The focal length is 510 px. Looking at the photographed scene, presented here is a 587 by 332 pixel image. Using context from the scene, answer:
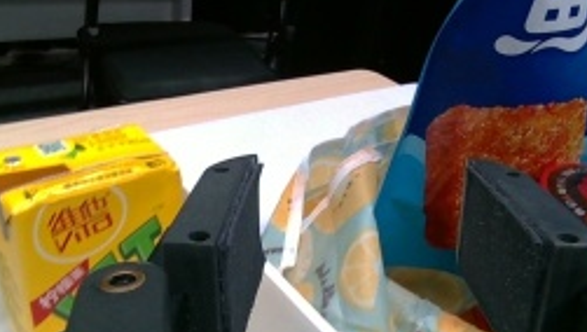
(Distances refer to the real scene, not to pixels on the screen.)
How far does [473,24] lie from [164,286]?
145mm

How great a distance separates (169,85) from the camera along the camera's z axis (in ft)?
3.444

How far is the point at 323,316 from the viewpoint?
7.60 inches

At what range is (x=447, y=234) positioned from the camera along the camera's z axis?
0.221 m

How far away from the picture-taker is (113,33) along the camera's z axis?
3.911ft

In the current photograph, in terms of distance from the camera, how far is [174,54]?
3.810ft

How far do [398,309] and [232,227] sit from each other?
5.92 inches

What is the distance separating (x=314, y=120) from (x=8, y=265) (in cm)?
34.7

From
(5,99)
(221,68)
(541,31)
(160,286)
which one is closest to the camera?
(160,286)

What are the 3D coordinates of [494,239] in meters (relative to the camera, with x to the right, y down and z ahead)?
(0.036, 0.013, 0.088)

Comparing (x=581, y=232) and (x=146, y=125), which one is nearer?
(x=581, y=232)

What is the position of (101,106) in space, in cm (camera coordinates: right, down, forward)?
(-38.2, -11.8, 105.4)

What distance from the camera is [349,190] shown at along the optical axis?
232mm

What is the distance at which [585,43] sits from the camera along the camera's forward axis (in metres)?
0.184

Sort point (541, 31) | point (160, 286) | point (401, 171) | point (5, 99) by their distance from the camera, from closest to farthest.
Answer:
1. point (160, 286)
2. point (541, 31)
3. point (401, 171)
4. point (5, 99)

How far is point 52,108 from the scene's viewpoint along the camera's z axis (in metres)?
1.706

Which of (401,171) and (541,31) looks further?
(401,171)

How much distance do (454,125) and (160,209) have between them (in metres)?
0.121

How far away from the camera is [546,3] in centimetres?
17.0

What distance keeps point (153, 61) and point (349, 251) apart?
39.22 inches

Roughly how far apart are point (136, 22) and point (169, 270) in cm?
129.9

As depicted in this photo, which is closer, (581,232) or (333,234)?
(581,232)

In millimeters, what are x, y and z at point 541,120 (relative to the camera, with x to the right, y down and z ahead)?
(97, -18, 194)
